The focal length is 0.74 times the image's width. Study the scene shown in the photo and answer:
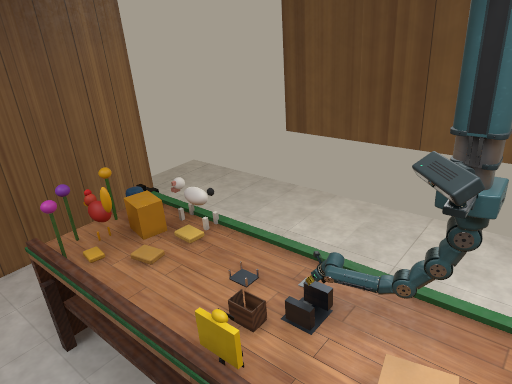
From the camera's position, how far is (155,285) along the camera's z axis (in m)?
2.160

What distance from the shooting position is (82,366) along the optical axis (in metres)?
2.749

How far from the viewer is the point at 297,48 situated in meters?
7.129

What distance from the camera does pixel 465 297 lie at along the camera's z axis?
312.2cm

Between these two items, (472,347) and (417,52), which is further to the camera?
(417,52)

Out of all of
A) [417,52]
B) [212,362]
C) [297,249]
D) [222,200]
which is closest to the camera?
[212,362]

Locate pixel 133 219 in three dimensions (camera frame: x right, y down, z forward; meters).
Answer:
(-0.847, 0.190, 2.667)

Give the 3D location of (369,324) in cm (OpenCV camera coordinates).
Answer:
(52.5, 61.2, 178.3)

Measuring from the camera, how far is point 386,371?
1336 mm

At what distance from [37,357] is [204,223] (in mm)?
1624

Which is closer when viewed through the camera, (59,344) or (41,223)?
(59,344)

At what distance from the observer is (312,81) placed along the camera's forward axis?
7.175 meters

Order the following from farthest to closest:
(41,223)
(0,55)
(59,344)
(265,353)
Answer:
(41,223)
(0,55)
(59,344)
(265,353)

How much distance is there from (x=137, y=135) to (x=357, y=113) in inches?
155.41

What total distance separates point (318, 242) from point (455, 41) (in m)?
3.732

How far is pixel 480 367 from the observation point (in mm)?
1533

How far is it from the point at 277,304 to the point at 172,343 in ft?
1.832

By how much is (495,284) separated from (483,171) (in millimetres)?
2605

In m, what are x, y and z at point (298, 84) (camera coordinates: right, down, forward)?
(0.815, -2.061, 7.393)

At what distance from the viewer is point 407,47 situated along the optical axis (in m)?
5.906

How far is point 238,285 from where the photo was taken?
6.921 ft

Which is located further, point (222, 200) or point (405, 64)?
point (405, 64)

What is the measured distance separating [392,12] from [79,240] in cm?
551.7
